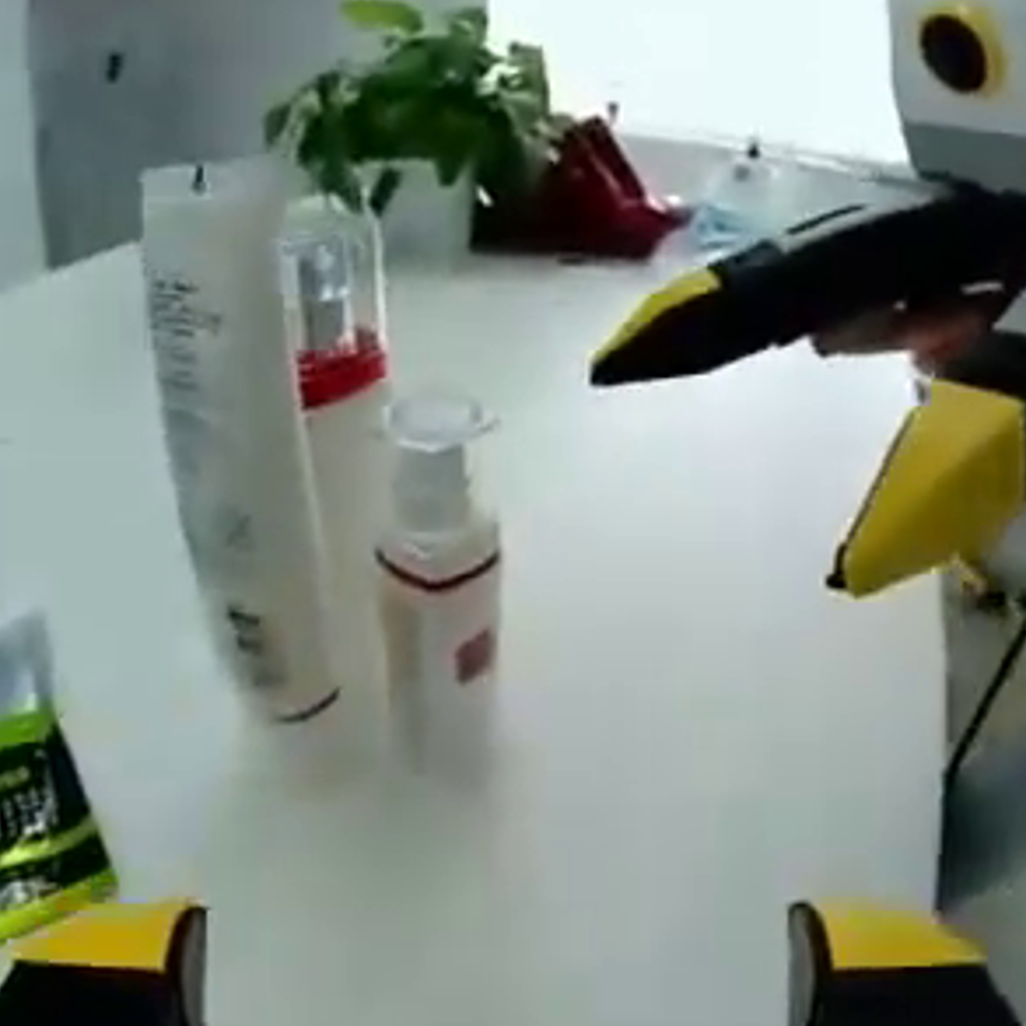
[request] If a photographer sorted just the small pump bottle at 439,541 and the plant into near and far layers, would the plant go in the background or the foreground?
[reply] The background
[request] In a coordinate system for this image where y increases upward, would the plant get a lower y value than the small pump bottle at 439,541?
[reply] No
